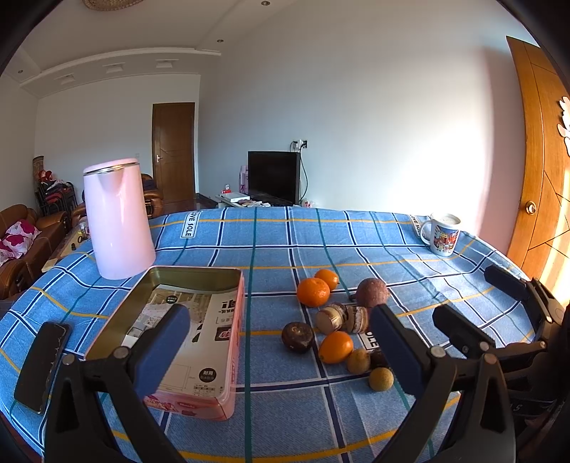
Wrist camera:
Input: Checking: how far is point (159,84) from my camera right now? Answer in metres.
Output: 2.930 m
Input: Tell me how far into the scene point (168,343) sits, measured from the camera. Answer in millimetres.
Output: 80 mm
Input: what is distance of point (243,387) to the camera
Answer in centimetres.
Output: 18.0 cm
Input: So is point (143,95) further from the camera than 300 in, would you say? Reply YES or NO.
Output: NO
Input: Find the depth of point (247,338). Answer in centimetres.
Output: 24.4 cm
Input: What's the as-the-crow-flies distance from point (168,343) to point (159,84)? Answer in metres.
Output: 4.825 m
